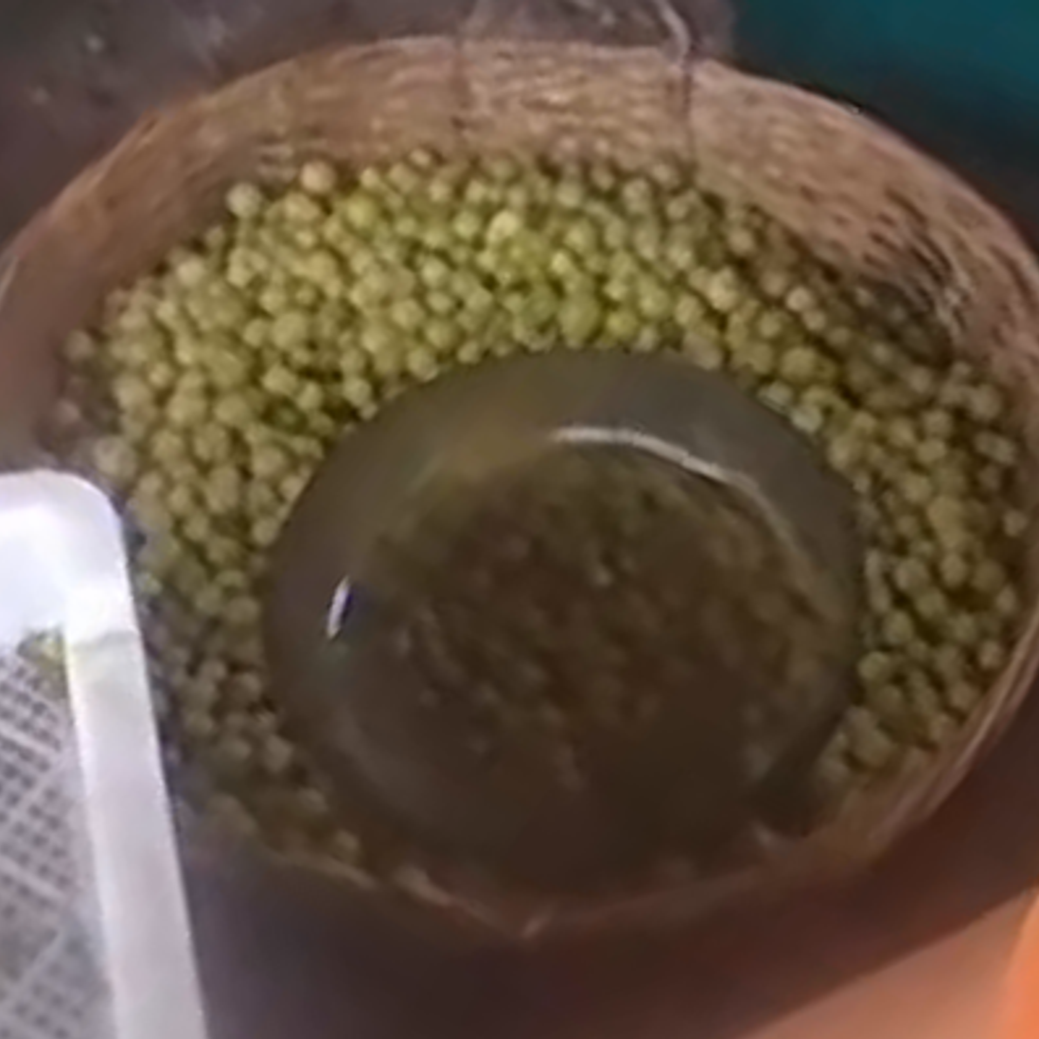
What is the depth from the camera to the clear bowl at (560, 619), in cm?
88.6
